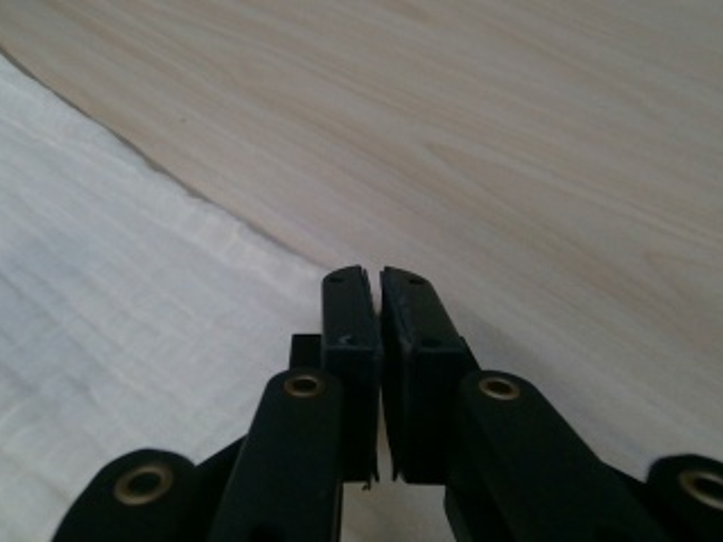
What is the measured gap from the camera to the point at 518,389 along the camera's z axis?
0.072m

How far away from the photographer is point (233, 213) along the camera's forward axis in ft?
0.506

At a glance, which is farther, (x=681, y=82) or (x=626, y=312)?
(x=681, y=82)

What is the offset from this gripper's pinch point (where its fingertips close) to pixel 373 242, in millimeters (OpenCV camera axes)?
(4, -15, 35)

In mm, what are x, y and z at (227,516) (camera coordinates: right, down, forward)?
(-14, 25, 48)

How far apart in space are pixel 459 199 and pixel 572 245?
0.035 metres

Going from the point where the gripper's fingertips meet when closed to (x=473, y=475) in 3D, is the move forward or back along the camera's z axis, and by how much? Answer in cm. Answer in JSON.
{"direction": "back", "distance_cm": 4.7}

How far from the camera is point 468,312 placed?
0.136m

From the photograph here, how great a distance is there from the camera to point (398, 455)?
78mm

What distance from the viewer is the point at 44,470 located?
0.117m

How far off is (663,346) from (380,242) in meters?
0.078

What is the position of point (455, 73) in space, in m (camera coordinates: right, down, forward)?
(0.034, -0.072, 0.181)

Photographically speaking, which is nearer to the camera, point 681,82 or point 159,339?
point 159,339

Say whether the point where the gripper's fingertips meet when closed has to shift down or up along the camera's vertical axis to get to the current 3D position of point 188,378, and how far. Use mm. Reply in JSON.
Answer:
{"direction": "down", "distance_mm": 22}

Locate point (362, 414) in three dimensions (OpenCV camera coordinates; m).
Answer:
(0.000, 0.022, 0.077)

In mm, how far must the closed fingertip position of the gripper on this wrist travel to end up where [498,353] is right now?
43

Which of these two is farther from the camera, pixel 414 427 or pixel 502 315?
pixel 502 315

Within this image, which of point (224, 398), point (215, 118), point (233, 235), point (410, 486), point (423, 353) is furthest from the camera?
point (215, 118)

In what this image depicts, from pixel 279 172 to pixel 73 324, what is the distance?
0.078 m

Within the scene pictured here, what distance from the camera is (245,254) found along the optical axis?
14.7cm

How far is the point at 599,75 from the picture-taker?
0.585 ft

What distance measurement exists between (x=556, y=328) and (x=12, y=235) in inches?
6.66

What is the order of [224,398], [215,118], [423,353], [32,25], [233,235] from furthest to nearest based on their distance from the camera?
[32,25] > [215,118] > [233,235] > [224,398] > [423,353]

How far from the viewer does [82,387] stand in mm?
127

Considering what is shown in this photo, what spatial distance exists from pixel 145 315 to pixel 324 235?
57 mm

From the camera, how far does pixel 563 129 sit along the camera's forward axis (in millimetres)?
167

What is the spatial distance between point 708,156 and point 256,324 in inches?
5.80
